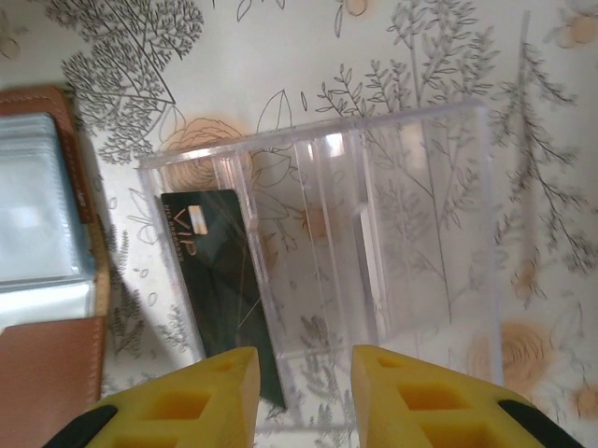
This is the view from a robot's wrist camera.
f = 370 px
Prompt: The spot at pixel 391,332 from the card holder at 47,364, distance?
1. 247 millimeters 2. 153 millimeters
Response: 2

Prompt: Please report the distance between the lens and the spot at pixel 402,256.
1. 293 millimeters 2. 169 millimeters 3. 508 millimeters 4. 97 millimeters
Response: 2

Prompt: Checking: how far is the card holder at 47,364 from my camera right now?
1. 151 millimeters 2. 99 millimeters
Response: 1

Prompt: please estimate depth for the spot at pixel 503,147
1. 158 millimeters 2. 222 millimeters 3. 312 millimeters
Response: 1

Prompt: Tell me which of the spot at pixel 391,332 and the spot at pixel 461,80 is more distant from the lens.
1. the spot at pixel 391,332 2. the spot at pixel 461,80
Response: 1

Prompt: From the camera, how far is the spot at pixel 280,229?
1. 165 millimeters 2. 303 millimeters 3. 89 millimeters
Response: 1

